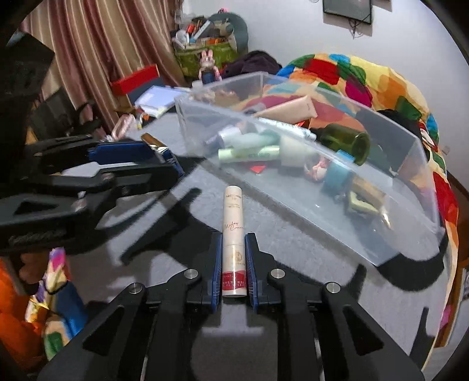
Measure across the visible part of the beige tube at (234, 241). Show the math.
Actual size ≈ 1.3 cm
Edge pixels: (222, 241), (244, 241)
Size in pixels = 244 - 222 = 22 px
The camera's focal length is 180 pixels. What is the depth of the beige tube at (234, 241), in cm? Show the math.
Depth = focal length · actual size / size in pixels = 180 · 1.3 / 22 = 10.6 cm
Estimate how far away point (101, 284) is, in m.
0.113
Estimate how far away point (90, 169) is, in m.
0.216
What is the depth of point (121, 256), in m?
0.132
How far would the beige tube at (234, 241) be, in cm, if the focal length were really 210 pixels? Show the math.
Depth = focal length · actual size / size in pixels = 210 · 1.3 / 22 = 12.4 cm
